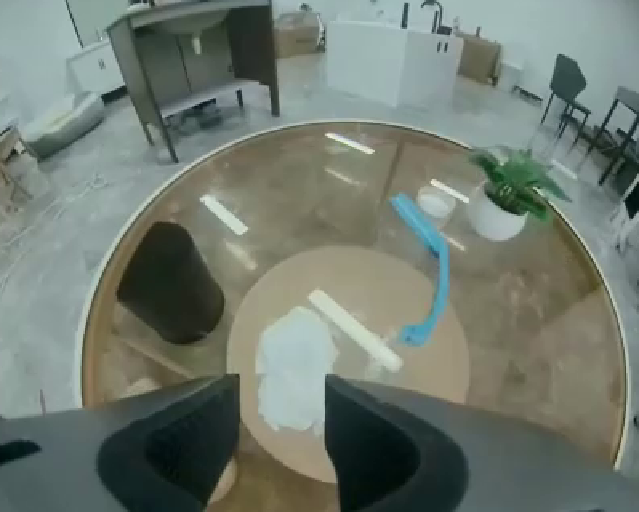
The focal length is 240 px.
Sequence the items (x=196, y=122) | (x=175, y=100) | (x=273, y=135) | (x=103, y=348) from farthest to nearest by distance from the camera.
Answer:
(x=196, y=122) → (x=175, y=100) → (x=273, y=135) → (x=103, y=348)

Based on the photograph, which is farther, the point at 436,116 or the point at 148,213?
the point at 436,116

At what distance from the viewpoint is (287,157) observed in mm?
366

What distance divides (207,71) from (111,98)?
227.3 centimetres

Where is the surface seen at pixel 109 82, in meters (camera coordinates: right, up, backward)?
(-2.377, 2.111, -1.835)

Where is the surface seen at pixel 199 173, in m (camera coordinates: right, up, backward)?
(-0.159, 0.113, -0.290)

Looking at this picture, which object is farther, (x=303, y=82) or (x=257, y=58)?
(x=303, y=82)

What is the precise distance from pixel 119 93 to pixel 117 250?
3681 mm

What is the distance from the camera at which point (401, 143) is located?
38.4 cm

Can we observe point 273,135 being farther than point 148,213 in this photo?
Yes

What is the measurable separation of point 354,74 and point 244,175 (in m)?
1.813

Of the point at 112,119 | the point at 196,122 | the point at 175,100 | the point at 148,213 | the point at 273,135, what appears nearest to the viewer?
the point at 148,213

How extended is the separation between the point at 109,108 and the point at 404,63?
3032 mm

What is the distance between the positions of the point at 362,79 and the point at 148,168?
1.592 meters

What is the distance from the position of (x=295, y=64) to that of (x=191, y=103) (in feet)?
6.555

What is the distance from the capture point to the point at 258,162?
35.0cm

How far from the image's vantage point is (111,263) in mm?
182

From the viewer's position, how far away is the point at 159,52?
0.919m

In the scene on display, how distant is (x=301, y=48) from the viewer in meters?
2.788

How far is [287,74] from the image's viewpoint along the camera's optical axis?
2.104 meters

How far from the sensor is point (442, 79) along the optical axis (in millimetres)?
1853

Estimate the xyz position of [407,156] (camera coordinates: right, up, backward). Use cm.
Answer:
(15.0, 16.7, -38.7)

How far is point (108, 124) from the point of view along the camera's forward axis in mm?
1553
